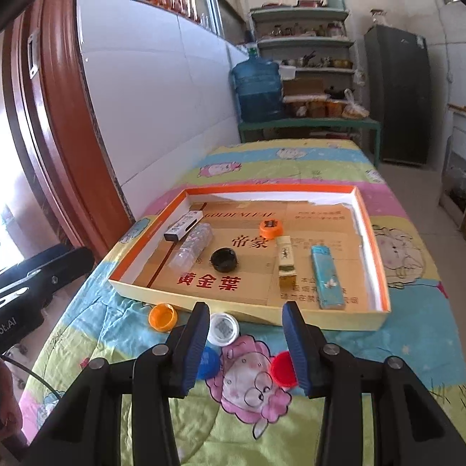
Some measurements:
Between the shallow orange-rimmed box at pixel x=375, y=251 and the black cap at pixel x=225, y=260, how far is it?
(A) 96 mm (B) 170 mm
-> B
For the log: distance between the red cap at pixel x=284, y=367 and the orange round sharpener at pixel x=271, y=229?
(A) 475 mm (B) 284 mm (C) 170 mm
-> C
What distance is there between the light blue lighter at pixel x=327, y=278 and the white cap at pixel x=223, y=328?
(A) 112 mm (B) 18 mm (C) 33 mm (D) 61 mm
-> A
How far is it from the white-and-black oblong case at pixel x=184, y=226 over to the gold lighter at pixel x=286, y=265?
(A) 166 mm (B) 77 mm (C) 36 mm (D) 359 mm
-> A
